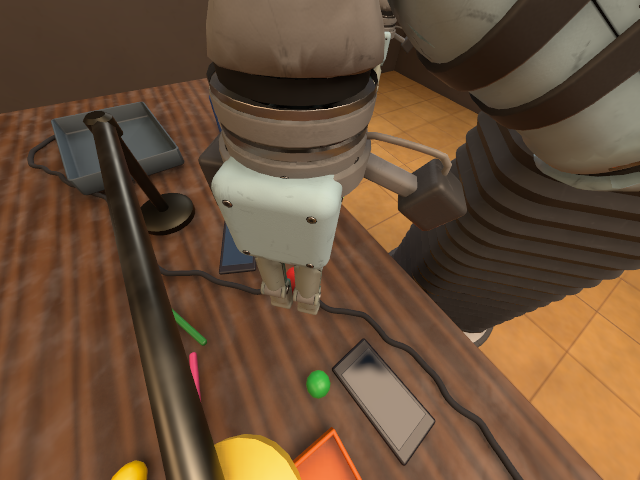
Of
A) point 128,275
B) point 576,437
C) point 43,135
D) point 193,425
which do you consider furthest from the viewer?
point 576,437

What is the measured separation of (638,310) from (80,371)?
2.285m

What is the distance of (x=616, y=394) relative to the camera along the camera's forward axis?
101.4 centimetres

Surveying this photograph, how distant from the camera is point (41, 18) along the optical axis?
1349 mm

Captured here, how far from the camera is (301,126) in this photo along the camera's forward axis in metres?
0.071

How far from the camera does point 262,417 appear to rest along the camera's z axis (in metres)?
0.311

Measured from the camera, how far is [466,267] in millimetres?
581

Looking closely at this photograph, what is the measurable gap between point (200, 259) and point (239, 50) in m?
0.448

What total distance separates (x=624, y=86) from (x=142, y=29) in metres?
2.465

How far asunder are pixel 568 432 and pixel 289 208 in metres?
1.535

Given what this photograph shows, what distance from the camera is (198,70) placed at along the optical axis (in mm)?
1922

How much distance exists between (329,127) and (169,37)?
8.027ft

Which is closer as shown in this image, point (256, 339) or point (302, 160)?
point (302, 160)

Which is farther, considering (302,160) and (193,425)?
(193,425)

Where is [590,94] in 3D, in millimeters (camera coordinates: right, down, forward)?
(86, -46, 73)

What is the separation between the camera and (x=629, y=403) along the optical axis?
99.7 centimetres

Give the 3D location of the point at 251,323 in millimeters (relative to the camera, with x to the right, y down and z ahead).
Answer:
(-114, 139, 381)

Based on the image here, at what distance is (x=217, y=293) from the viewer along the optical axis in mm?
407

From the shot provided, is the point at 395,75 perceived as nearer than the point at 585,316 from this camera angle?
No

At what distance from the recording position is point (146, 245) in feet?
0.718

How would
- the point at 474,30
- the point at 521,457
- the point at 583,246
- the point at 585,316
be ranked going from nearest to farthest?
the point at 474,30
the point at 521,457
the point at 583,246
the point at 585,316

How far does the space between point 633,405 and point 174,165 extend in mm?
1989

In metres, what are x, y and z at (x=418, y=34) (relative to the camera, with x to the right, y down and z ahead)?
(0.029, -0.061, 0.068)
